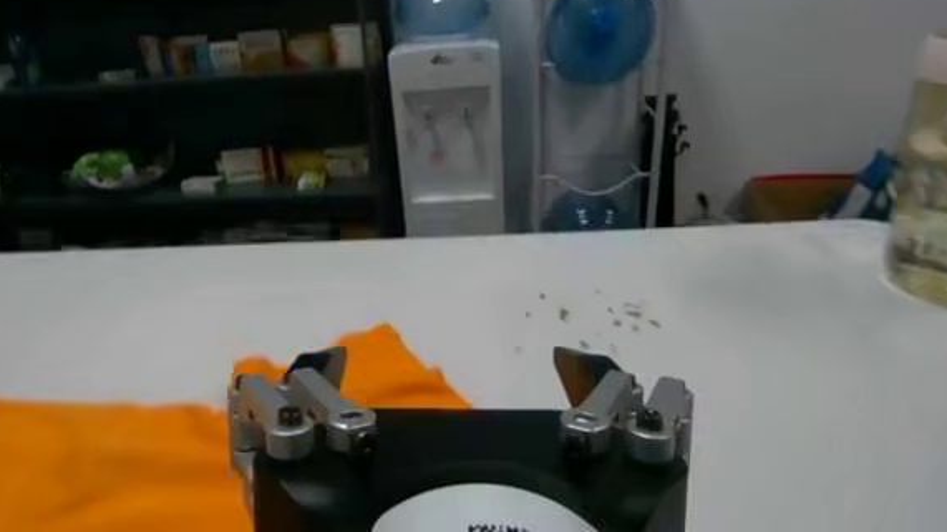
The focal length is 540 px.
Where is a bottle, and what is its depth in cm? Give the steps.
Position in the image: (919, 249)
Edge pixels: (918, 75), (918, 295)
Span in the image = 295 - 75 = 220 px
True span ≈ 16.6 cm
Distance from the camera = focal length × true span / span in the image = 540 × 16.6 / 220 = 40.7 cm
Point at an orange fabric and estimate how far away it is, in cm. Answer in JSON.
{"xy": [5, 468], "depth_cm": 34.1}
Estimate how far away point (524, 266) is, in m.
0.52
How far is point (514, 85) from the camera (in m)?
1.81
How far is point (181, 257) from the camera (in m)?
0.61
